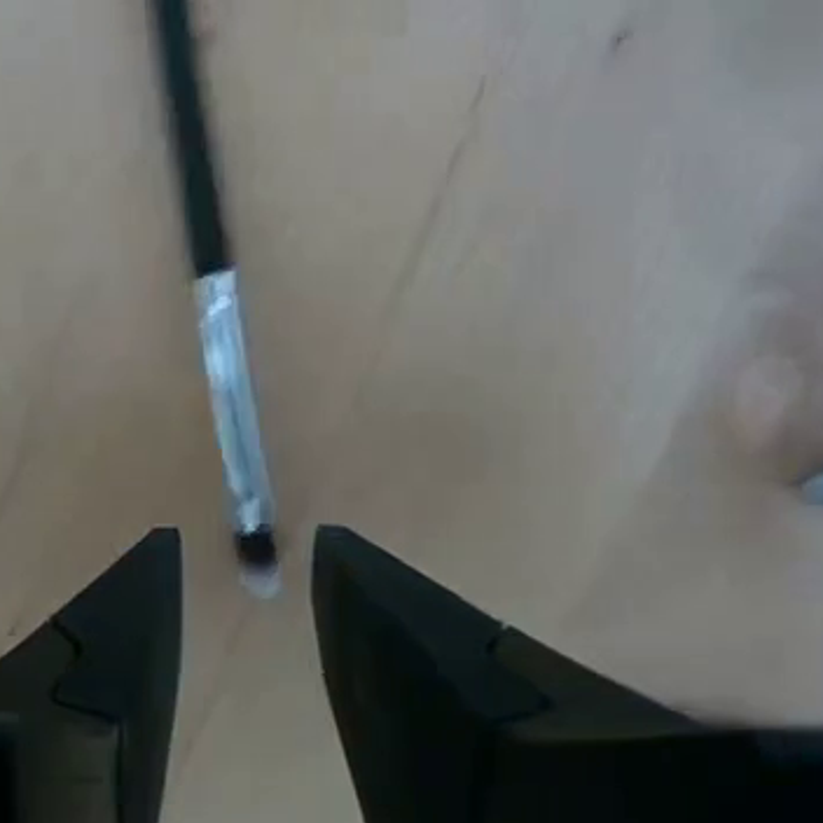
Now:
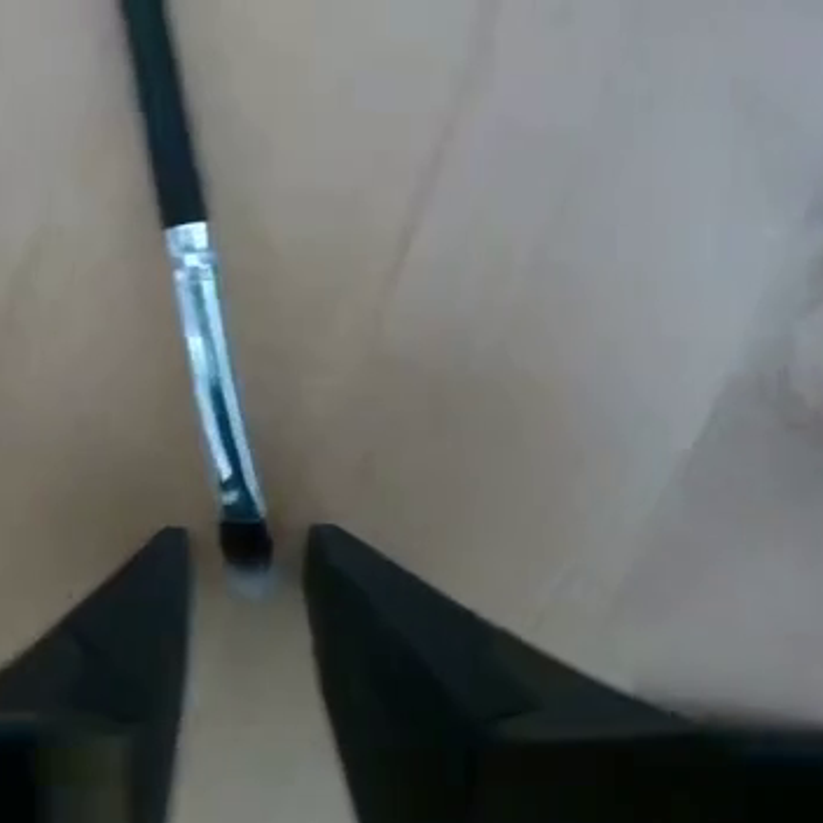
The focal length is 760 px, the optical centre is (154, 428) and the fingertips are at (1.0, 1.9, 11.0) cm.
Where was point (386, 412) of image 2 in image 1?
[383, 437]
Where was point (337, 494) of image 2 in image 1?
[338, 507]
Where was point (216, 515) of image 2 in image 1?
[230, 525]
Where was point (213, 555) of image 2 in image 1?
[226, 558]
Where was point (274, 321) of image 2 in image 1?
[289, 354]
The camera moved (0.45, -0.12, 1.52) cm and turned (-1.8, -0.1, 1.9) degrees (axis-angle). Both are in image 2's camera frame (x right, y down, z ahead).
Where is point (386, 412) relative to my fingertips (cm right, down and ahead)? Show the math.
Same point in image 1: (383, 437)
Lens distortion: small
With the camera's turn undone = (383, 437) rotated by (1.8, 0.1, -1.9) degrees = (384, 405)
Parallax in y = 405 - 412 = -7 px, too small to triangulate
Depth ≈ 10.2 cm
Right of the camera = (x - centre x) · depth / focal length = (386 - 154) · 10.2 / 760 = 3.1 cm
Down from the camera = (y - centre y) · depth / focal length = (412 - 428) · 10.2 / 760 = -0.2 cm
Offset = (right, down, depth) - fingertips = (3.1, -0.2, 10.2) - (1.0, 1.9, 11.0) = (2.1, -2.1, -0.8) cm
Between the fingers? no
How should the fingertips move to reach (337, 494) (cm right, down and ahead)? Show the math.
Same point in image 1: (338, 507)
Lens distortion: small
With the camera's turn undone = (338, 507) rotated by (1.8, 0.1, -1.9) degrees = (341, 477)
Parallax in y = 477 - 494 = -17 px
Pixels from centre = 477 - 428 = 49 px
Depth = (focal length · move down - pixels from centre · move ahead) / parallax = (760 · (-0.12) - 49 · 1.52) / (-17) = (-91.2 - 74.48) / (-17) = -165.68 / (-17) = 9.7 cm
Right of the camera = (x - centre x) · depth / focal length = (337 - 154) · 9.7 / 760 = 2.3 cm
Down from the camera = (y - centre y) · depth / focal length = (494 - 428) · 9.7 / 760 = 0.8 cm
Offset = (right, down, depth) - fingertips = (2.3, 0.8, 9.7) - (1.0, 1.9, 11.0) = (1.3, -1.1, -1.3) cm
Between the fingers? maybe
